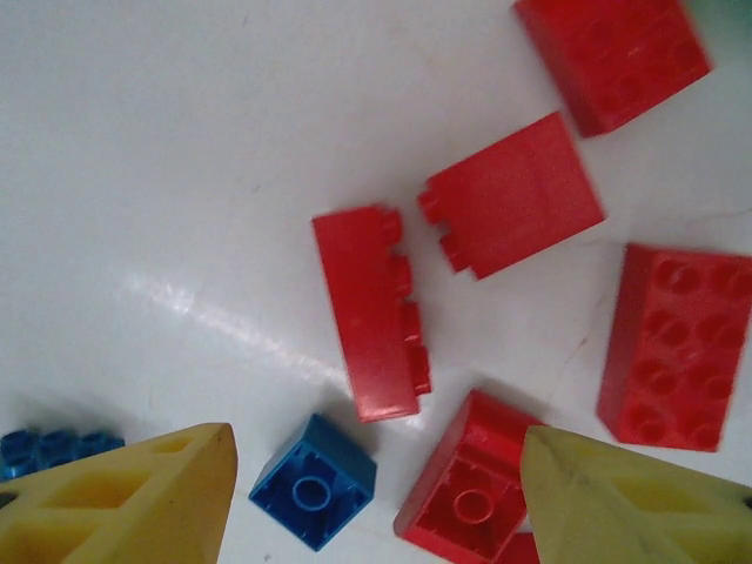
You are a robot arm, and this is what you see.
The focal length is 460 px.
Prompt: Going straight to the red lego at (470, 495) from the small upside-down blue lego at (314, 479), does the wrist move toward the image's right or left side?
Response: right

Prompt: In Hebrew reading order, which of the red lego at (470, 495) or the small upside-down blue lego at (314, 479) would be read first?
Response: the red lego

